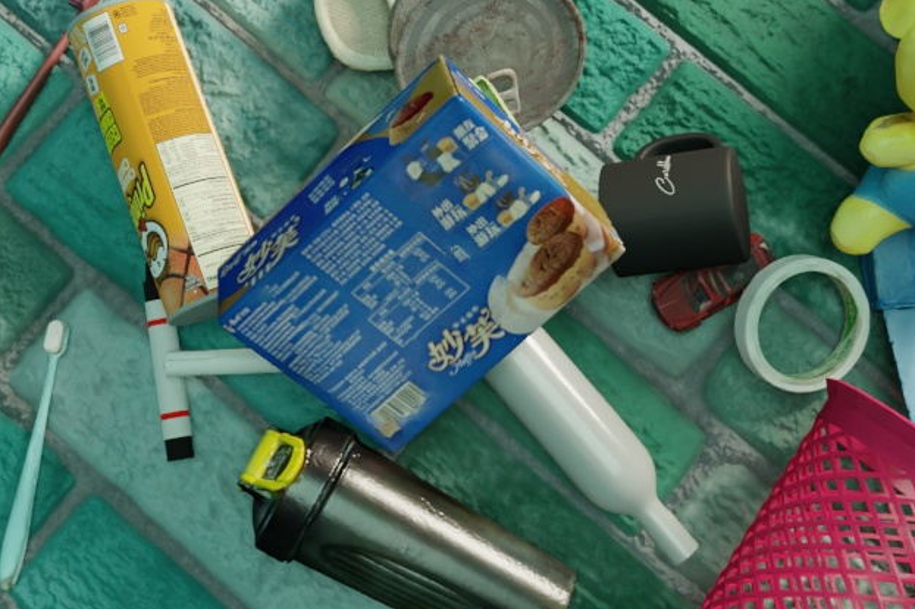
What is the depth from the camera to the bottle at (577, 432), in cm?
89.7
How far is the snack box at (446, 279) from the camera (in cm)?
84.0
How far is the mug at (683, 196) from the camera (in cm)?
91.5
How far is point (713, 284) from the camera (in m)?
0.912
